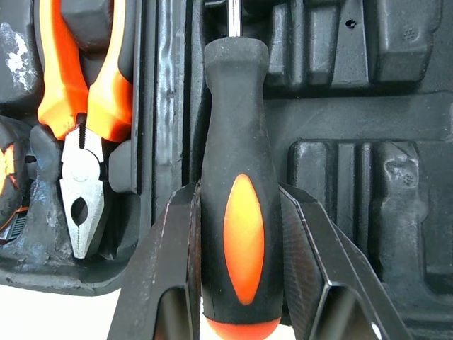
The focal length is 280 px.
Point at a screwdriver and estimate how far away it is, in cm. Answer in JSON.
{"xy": [241, 210], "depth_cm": 7.6}
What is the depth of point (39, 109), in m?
0.130
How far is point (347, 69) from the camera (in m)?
0.108
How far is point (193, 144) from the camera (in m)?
0.106
